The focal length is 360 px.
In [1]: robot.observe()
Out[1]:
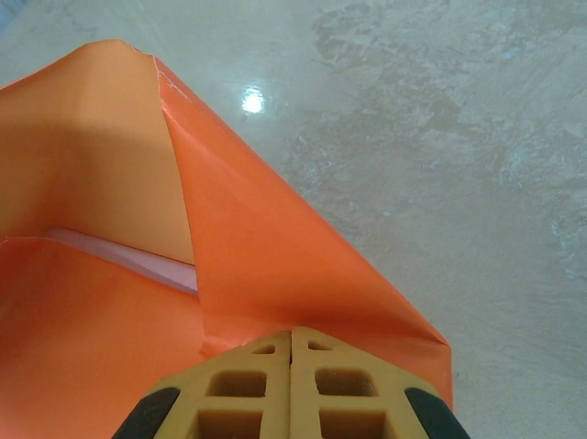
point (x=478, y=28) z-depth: 0.30 m
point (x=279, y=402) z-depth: 0.06 m
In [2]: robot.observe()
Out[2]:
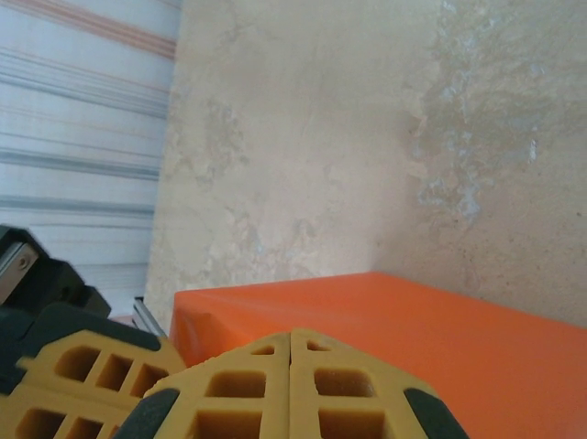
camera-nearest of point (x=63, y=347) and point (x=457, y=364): point (x=63, y=347)
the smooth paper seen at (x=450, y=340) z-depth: 0.16 m
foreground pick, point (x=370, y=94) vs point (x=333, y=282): point (x=333, y=282)
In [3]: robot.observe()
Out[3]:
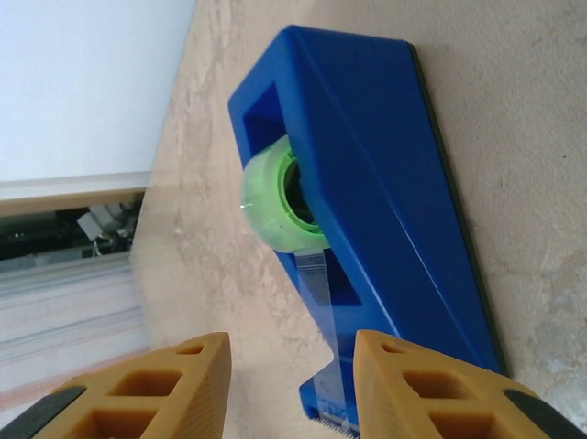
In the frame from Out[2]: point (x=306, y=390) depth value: 0.06 m
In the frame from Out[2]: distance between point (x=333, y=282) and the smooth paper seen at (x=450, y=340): 0.09 m
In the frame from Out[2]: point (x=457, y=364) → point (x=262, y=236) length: 0.26 m
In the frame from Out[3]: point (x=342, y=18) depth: 0.19 m
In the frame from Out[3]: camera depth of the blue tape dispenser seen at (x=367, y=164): 0.13 m
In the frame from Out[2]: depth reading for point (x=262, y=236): 0.38 m
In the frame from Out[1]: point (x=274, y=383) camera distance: 0.07 m
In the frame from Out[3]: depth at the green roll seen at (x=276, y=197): 0.12 m
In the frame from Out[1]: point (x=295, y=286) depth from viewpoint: 0.09 m
